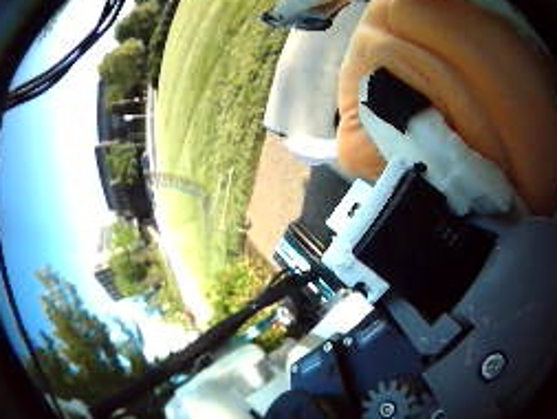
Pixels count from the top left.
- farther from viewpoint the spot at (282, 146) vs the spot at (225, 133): the spot at (225, 133)
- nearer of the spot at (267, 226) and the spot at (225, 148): the spot at (267, 226)
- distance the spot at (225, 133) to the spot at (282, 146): 1.09 m
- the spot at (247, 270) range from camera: 2.16 m
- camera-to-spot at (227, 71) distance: 1.73 m
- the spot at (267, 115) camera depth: 0.68 m
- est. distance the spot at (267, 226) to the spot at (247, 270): 0.76 m
